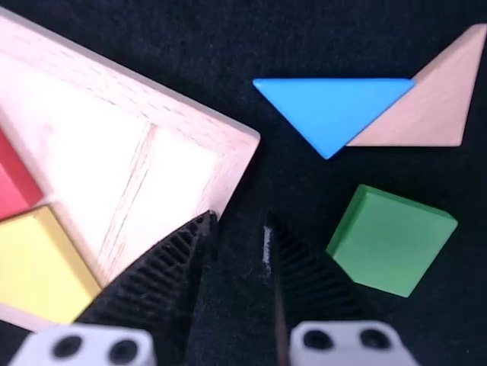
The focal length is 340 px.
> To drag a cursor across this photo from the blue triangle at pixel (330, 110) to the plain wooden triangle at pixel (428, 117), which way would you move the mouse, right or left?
right
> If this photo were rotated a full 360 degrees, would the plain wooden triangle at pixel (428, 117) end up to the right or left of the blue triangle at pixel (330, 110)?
right
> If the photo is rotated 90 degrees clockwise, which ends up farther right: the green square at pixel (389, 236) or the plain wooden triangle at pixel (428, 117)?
the plain wooden triangle
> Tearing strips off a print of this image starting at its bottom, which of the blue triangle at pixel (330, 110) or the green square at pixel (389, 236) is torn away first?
the green square
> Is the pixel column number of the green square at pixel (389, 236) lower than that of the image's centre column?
no
